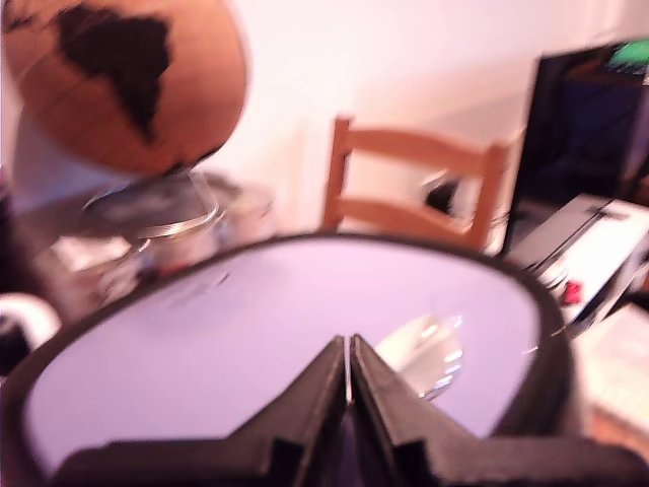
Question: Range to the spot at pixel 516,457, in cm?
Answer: 5.4

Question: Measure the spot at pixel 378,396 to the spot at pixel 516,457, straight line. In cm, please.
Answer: 4.1

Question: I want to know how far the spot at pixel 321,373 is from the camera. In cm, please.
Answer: 10.5

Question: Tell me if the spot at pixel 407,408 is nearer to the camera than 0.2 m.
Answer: Yes

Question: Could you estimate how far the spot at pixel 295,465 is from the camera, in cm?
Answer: 6.7

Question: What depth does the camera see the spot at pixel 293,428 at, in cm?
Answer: 8.2

